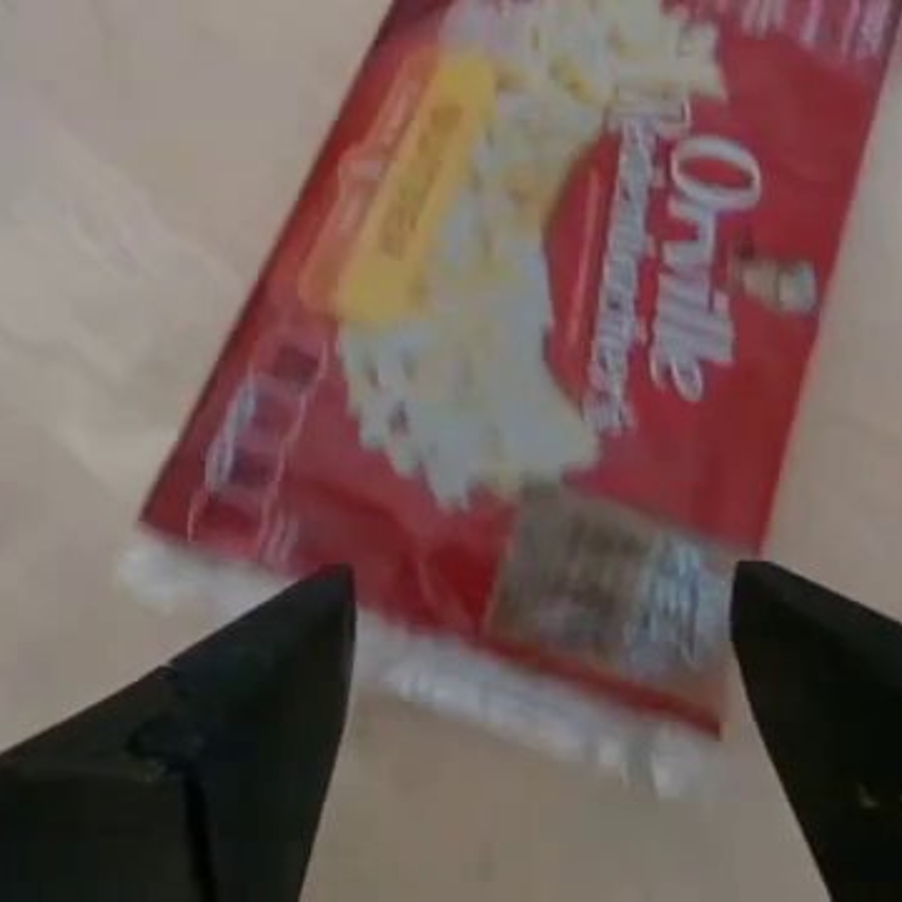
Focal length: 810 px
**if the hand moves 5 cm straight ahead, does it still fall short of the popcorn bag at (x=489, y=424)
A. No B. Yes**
A. No

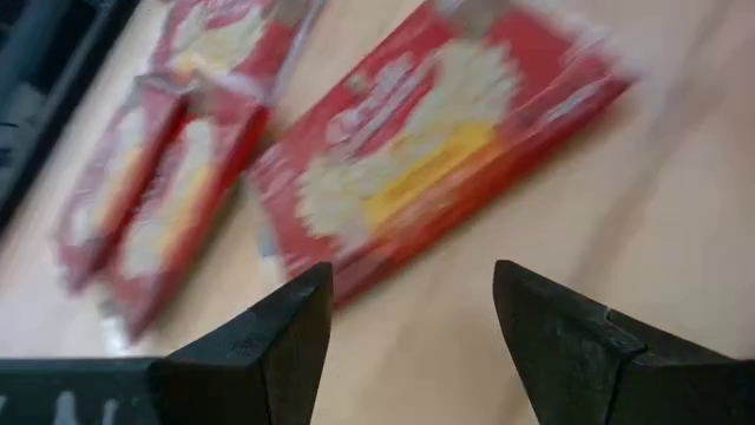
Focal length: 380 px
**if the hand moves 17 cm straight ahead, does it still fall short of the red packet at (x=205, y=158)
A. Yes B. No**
B. No

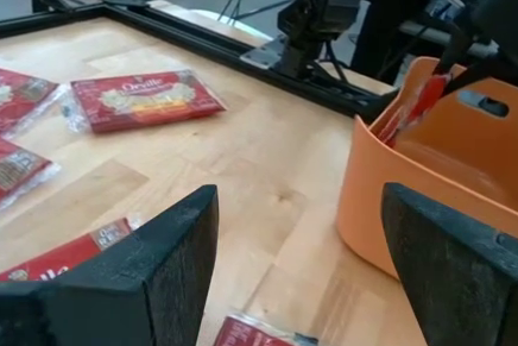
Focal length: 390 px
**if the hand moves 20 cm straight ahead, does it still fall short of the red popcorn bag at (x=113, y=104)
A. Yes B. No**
A. Yes

